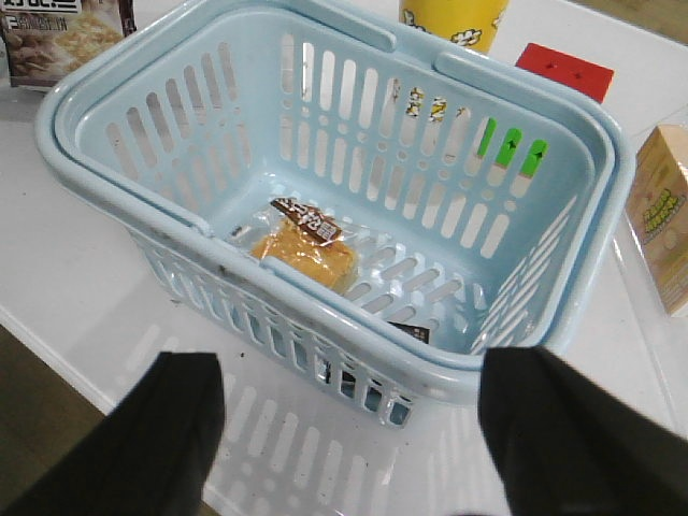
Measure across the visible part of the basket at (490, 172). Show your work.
Physical size ~ 30.8 cm
Opposite edges: (58, 87), (582, 299)
Size in the image = sqrt((582 - 58)**2 + (299 - 87)**2) = 565 px
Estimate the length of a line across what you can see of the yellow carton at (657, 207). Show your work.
Physical size ~ 14.5 cm
Opposite edges: (657, 127), (657, 287)
Size in the image = 287 - 127 = 160 px
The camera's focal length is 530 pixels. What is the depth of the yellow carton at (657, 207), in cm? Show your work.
Depth = focal length * physical size / size in the image = 530 * 14.5 / 160 = 48.0 cm
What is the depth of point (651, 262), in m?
0.482
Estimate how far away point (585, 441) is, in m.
0.082
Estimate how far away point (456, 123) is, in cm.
38.9
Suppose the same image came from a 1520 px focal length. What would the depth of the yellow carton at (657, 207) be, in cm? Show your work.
Depth = focal length * physical size / size in the image = 1520 * 14.5 / 160 = 137.8 cm
